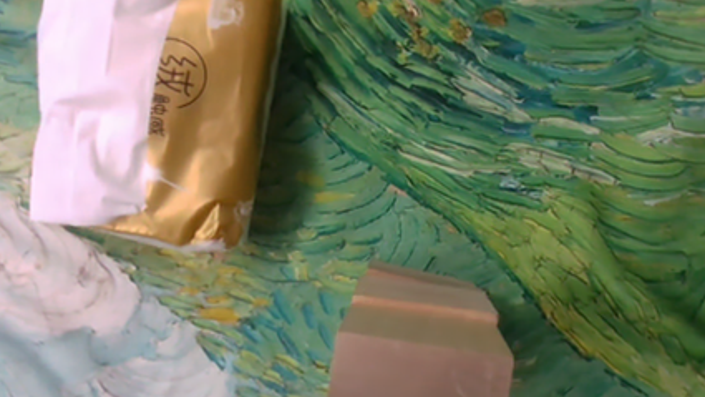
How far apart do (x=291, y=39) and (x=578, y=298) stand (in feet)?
0.700

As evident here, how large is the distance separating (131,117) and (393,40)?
145 mm

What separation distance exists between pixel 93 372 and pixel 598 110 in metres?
0.312

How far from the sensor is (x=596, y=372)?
40.7cm

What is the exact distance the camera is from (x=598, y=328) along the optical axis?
406 mm

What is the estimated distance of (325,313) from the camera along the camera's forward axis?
0.416 m

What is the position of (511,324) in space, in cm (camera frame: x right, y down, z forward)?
(8.9, 7.0, 41.1)

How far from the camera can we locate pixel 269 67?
386 mm

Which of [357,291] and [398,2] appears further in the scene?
[398,2]

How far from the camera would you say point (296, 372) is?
41.7 cm

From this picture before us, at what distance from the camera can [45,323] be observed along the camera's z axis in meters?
0.425

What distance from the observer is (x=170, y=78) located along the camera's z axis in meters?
0.361

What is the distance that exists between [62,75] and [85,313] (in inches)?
5.14

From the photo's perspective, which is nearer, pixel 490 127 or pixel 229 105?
pixel 229 105

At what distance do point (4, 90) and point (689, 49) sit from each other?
37.5 cm

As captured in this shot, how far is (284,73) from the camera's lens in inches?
16.47

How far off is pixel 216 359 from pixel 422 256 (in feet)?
0.414

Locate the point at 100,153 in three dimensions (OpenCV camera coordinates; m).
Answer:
(-0.118, -0.021, 0.366)

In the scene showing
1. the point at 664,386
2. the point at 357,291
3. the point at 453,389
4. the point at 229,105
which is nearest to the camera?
the point at 453,389

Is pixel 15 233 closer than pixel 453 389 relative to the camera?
No

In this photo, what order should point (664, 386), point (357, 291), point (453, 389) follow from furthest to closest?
1. point (664, 386)
2. point (357, 291)
3. point (453, 389)

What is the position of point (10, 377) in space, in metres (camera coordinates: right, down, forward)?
(-0.184, 0.097, 0.426)

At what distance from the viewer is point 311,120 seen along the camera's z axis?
0.417 metres
